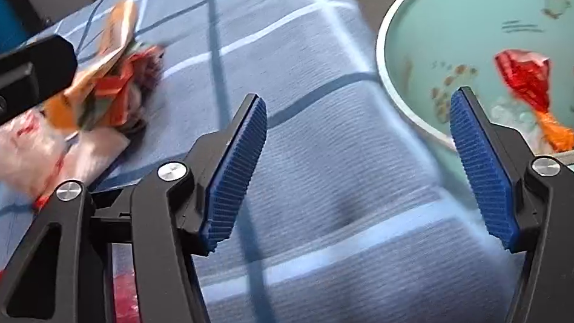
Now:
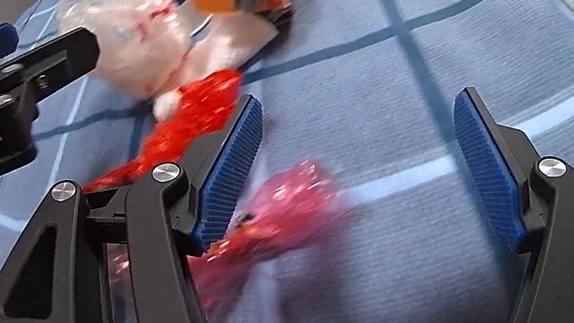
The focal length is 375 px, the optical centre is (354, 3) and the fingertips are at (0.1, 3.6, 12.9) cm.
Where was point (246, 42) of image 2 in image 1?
[104, 151]
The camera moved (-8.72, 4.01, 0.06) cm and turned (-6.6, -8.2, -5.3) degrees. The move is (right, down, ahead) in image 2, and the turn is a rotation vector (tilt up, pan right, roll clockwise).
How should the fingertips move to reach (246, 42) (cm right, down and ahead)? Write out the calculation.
Match in image 1: (104, 151)
Lens distortion: too large to triangulate
Depth by eye: about 25.4 cm
Right of the camera: about -7.5 cm
Down from the camera: about 2.7 cm
Offset = (right, down, depth) - fingertips = (-7.5, 2.7, 25.4) - (0.1, 3.6, 12.9) = (-7.6, -0.9, 12.5) cm
Between the fingers? no
